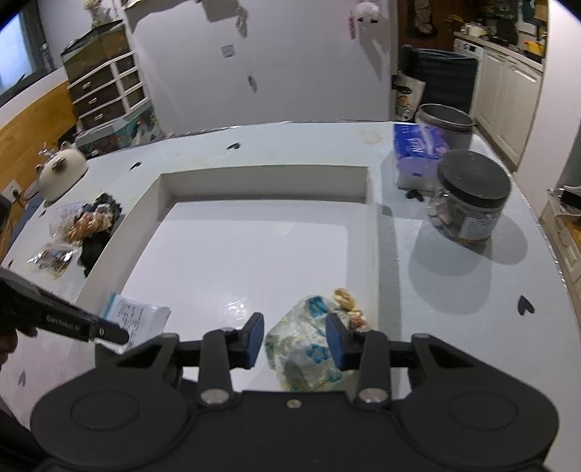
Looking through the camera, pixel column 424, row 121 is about 0.395 m away.
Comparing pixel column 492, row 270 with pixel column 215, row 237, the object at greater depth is pixel column 215, row 237.
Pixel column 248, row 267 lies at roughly 0.303 m from the camera.
